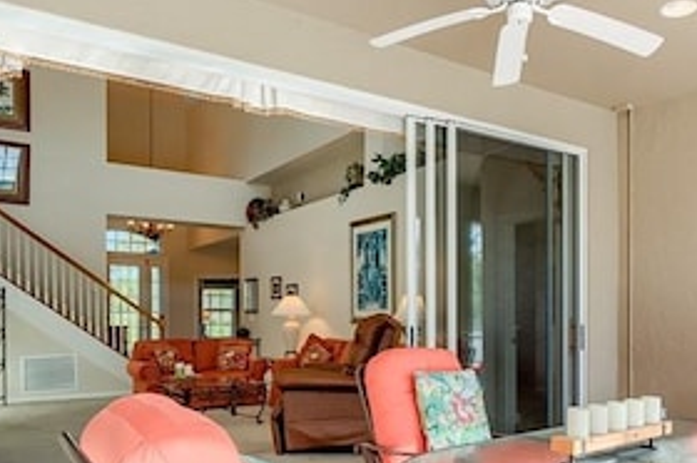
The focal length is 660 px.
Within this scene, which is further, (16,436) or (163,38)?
(16,436)

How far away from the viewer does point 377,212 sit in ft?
25.8

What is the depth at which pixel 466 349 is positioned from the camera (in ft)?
13.4

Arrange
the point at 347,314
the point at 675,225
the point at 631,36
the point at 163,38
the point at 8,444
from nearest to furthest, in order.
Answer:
the point at 631,36 → the point at 163,38 → the point at 675,225 → the point at 8,444 → the point at 347,314

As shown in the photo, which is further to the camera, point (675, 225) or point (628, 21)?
point (675, 225)

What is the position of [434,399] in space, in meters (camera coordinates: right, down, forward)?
(0.39, 0.75, 2.83)

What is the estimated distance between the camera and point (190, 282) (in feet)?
43.6

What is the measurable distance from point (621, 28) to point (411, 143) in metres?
1.77

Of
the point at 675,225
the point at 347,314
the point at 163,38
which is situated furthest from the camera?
the point at 347,314

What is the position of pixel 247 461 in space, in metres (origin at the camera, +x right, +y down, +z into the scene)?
(-0.20, 0.49, 1.41)

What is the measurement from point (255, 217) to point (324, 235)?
2.39m

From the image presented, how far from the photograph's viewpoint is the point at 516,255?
14.8 ft

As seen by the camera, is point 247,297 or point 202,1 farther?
point 247,297

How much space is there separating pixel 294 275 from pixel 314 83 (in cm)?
642

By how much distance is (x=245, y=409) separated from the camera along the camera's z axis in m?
8.78

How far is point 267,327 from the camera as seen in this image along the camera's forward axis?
10.6 m

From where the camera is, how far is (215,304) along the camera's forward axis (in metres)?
13.0

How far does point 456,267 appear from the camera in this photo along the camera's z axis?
4.07 m

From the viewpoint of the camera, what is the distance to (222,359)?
8783 mm

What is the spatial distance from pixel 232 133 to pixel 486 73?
8505mm

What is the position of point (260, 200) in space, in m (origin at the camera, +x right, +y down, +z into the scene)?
(-1.31, -0.42, 11.38)

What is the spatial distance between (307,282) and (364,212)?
181 centimetres

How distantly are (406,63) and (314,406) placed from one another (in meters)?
2.95
